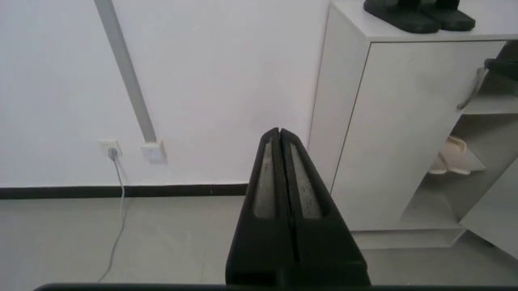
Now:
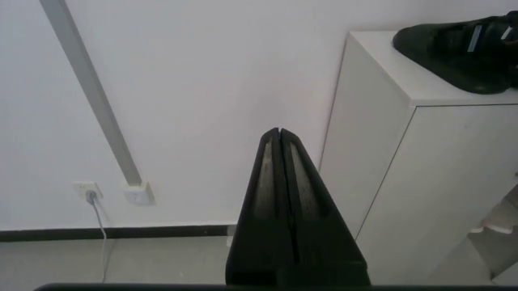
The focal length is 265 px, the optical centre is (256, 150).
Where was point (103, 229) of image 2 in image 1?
[123, 187]
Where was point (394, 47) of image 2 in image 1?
[364, 9]
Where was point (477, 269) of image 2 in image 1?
[446, 215]
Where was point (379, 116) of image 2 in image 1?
[351, 59]
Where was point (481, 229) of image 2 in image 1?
[445, 172]
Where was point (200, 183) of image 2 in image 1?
[208, 142]
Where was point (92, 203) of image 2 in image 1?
[113, 160]
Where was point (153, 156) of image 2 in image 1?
[169, 114]
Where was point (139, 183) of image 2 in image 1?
[154, 140]
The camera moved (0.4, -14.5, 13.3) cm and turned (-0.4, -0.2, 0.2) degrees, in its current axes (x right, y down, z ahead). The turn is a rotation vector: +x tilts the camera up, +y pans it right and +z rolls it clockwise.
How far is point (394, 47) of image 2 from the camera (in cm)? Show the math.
In image 1: (364, 9)
Lens distortion: small
Without the rotation = (364, 9) rotated by (0.4, 0.2, -0.2) degrees = (365, 6)
Disparity in y = 6 - 47 = -41 px
Pixels from centre = 6 - 150 = -144 px
Depth = (focal length * move down - pixels from centre * move ahead) / disparity = (265 * (-14.5) - (-144) * 13.3) / (-41) = (-3842.5 - (-1915.2)) / (-41) = -1927.3 / (-41) = 47.0 cm
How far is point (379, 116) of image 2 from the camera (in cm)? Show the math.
In image 1: (351, 59)
Lens distortion: small
Without the rotation = (351, 59) rotated by (0.4, 0.2, -0.2) degrees = (352, 56)
Disparity in y = 56 - 116 = -60 px
Pixels from centre = 56 - 150 = -94 px
Depth = (focal length * move down - pixels from centre * move ahead) / disparity = (265 * (-14.5) - (-94) * 13.3) / (-60) = (-3842.5 - (-1250.2)) / (-60) = -2592.3 / (-60) = 43.2 cm
